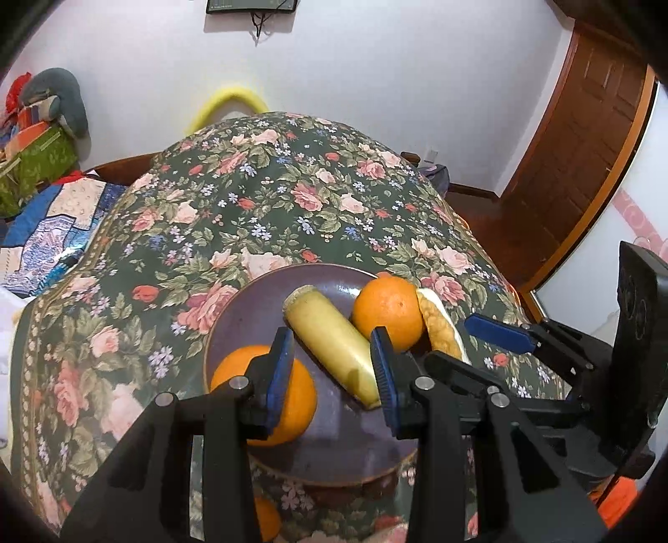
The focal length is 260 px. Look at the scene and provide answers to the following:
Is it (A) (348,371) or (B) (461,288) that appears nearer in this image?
(A) (348,371)

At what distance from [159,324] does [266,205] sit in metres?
0.211

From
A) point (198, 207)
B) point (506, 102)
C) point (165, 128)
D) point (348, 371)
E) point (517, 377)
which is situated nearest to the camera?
point (348, 371)

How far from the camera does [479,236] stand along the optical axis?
154.2 centimetres

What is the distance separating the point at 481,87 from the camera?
1.143 m

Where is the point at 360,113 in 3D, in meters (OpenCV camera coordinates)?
(0.140, -0.854, 1.222)

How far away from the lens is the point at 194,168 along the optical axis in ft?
1.252

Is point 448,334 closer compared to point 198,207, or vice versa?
point 448,334

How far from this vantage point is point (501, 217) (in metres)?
1.814

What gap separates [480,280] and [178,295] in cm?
36.8

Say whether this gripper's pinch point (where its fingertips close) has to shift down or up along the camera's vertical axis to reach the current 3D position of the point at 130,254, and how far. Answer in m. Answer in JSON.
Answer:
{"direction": "up", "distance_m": 0.052}

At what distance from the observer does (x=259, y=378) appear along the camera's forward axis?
80 mm

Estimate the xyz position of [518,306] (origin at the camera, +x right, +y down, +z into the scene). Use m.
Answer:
(0.290, 0.058, 0.329)

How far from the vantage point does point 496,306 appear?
0.294 metres

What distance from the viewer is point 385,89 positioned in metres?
1.126

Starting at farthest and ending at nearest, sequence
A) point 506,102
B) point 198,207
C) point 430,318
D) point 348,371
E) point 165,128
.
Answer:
point 506,102 → point 165,128 → point 198,207 → point 430,318 → point 348,371

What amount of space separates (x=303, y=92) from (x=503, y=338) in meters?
1.333

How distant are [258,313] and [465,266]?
0.284m

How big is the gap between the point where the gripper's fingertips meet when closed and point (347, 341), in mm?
51

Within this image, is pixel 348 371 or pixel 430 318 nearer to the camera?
pixel 348 371

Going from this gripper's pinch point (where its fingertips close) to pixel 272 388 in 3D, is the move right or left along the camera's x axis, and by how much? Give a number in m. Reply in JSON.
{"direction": "left", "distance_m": 0.020}

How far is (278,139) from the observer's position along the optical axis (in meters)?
0.410

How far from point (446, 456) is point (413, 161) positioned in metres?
0.898

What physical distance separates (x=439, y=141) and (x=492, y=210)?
2.711 ft

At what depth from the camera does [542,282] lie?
3.344 ft

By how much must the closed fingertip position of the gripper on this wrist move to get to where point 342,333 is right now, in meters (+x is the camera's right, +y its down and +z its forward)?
(0.006, 0.011, 0.051)

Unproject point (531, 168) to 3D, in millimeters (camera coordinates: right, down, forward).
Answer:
(1564, -804, 1485)
